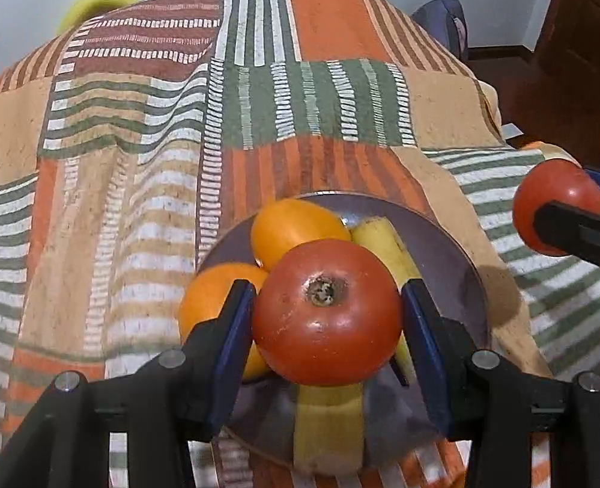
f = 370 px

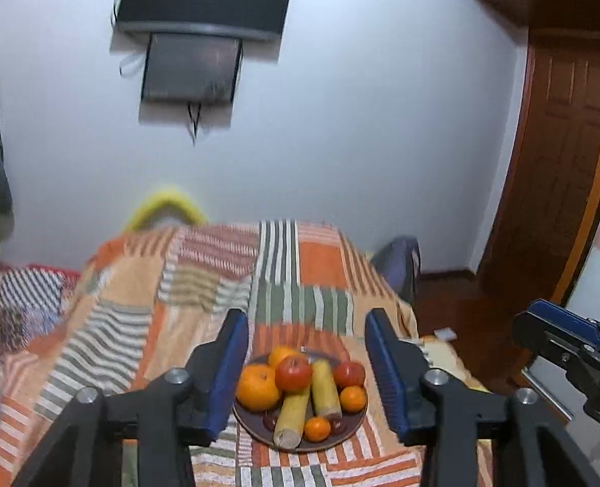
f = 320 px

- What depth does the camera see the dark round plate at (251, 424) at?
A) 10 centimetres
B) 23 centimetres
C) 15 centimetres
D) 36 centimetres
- D)
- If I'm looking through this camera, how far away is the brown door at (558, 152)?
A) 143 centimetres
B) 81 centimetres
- A)
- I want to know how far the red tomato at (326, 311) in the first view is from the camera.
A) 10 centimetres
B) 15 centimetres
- A)
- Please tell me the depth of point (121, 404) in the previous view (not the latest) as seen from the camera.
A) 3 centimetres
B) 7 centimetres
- B)
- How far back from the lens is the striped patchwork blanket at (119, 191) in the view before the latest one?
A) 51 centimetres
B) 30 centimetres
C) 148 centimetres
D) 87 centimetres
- B)
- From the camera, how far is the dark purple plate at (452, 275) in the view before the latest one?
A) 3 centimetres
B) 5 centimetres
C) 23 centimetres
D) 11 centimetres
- C)
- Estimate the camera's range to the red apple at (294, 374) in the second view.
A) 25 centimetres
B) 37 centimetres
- B)
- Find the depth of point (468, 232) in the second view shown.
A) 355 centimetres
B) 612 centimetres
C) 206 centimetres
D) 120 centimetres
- C)
